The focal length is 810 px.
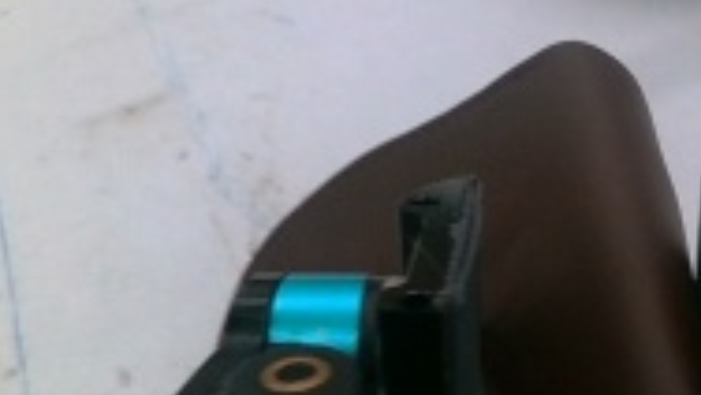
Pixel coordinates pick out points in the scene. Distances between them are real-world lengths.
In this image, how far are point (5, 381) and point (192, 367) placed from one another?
0.043 metres

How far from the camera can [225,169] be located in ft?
0.717

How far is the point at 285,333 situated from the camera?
84mm

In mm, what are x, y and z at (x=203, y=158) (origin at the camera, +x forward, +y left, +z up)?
(224, 37, 10)

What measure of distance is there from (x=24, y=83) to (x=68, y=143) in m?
0.039

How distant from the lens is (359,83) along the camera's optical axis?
0.227 m

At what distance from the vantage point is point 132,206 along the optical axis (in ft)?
0.718

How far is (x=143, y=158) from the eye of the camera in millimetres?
231

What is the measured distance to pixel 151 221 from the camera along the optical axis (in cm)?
21.3

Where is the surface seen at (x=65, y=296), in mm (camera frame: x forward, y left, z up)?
(204, 64, -23)

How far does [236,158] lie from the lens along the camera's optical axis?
0.220 metres

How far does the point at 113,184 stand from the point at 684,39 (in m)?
0.154

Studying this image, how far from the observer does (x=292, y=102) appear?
0.754 ft

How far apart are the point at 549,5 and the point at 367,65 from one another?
0.180 ft

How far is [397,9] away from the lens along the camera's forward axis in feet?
0.810

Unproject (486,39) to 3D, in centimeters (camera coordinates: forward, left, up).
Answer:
(22.6, -3.8, 4.4)
